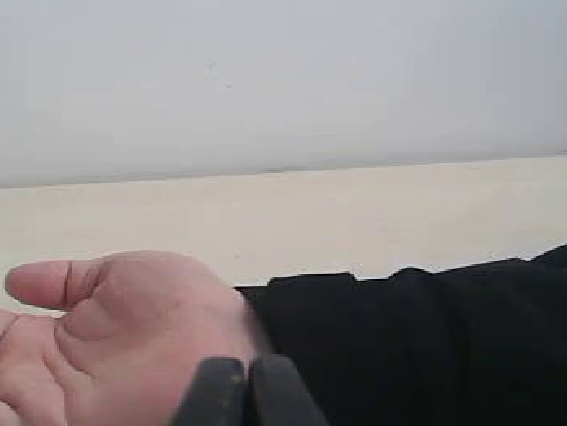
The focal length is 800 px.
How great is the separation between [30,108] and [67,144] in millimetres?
44

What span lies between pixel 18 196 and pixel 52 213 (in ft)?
0.16

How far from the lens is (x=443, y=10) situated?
26.61 inches

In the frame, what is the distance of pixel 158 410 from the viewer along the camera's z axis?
26.8 cm

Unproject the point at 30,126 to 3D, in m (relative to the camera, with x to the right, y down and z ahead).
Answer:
(-0.217, -0.074, 0.678)

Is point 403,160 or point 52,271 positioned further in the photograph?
point 403,160

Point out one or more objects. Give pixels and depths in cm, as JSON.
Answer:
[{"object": "black sleeve", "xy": [505, 372], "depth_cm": 27.7}]

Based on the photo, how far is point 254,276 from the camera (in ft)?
1.80

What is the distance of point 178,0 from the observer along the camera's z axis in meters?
0.64

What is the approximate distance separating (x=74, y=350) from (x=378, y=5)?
0.45 meters

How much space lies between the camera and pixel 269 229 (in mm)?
612

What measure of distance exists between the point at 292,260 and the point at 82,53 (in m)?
0.25

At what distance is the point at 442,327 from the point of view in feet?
0.94

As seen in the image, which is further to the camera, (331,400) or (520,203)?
(520,203)

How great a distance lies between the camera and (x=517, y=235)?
23.80 inches

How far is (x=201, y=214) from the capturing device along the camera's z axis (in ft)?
2.08

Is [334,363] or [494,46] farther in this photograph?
[494,46]

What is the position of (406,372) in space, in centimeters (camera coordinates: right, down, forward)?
(4.2, 5.5, 27.9)
